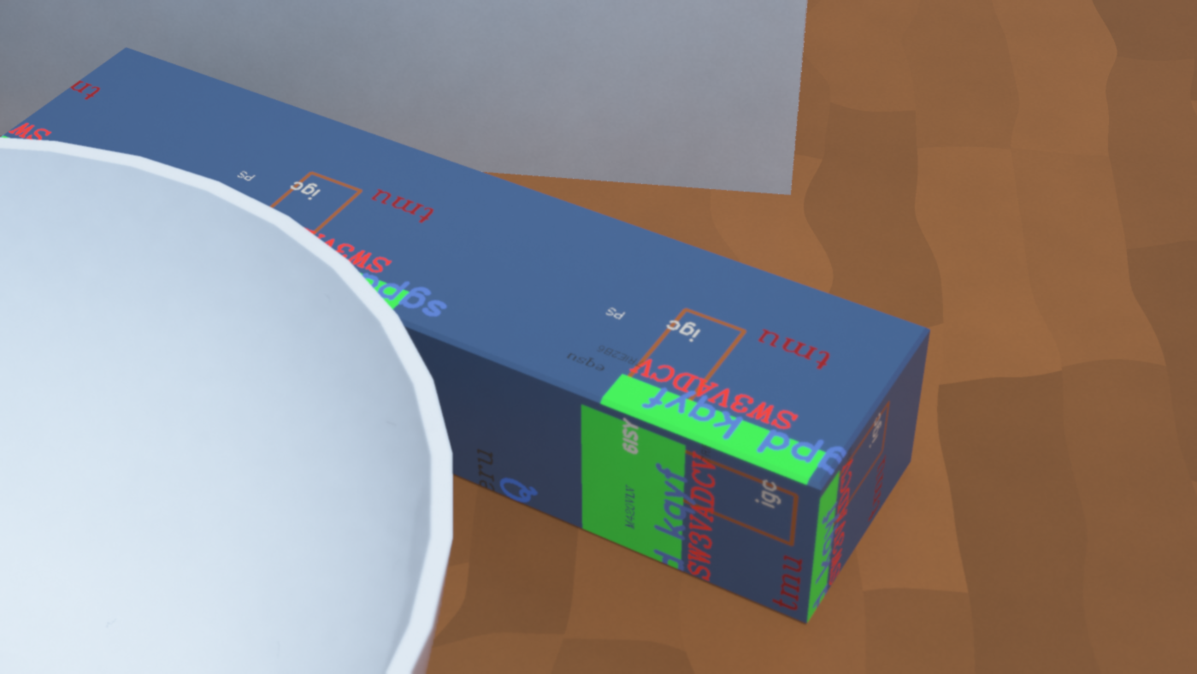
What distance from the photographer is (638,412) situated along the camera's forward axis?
0.34 m

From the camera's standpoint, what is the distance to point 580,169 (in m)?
0.46

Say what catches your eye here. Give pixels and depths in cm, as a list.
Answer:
- box [570, 337]: 35.9 cm

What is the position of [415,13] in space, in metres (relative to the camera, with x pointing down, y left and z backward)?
(-0.073, 0.041, -0.434)

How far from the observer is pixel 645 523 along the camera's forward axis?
0.36m

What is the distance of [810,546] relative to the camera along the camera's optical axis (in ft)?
1.12

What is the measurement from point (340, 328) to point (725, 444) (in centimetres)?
7.2

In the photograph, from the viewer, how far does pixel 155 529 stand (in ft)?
1.14

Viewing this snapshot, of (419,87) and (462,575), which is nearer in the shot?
(462,575)

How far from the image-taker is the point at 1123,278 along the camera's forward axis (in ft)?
1.41

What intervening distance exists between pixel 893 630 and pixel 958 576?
0.02 meters

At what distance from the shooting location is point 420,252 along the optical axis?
37.8cm

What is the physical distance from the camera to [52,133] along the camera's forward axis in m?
0.41

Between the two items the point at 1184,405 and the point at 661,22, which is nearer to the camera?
the point at 1184,405

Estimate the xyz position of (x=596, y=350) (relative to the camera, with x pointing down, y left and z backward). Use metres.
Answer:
(0.002, 0.000, -0.356)

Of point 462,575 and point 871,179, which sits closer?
point 462,575

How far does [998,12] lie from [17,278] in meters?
0.28

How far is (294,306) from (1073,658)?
0.15m
